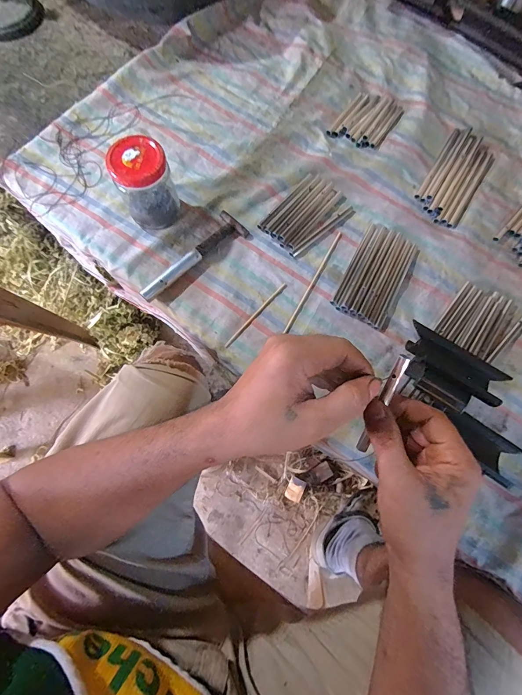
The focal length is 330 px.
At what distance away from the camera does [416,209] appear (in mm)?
453

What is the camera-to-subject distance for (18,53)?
0.527 meters

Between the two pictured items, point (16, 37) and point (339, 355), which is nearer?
point (339, 355)

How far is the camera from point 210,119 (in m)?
0.498

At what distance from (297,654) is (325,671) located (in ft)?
0.124

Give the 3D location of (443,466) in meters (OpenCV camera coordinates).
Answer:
(0.132, 0.086, 0.241)

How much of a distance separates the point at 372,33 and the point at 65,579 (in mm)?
854

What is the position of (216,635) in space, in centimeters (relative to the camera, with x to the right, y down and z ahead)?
(-5.2, 34.3, 39.5)

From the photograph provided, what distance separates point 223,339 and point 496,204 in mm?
409

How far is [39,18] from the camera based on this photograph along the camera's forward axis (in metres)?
0.537

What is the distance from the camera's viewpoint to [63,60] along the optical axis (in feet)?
1.696

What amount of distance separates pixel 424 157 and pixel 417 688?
57.0 centimetres

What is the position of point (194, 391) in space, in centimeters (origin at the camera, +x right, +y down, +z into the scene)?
(-7.3, 4.8, 36.7)

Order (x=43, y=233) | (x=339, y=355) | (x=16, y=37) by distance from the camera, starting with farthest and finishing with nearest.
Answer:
(x=43, y=233), (x=16, y=37), (x=339, y=355)

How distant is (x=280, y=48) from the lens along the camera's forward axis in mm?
530

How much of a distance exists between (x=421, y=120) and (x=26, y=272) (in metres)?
0.945

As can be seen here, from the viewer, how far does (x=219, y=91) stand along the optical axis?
0.512m

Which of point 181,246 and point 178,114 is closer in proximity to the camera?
point 181,246

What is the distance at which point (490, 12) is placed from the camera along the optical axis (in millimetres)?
493

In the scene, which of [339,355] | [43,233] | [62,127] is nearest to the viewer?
[339,355]

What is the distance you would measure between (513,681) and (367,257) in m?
0.430

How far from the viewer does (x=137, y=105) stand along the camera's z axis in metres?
0.498

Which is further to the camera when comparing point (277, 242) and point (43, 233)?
point (43, 233)
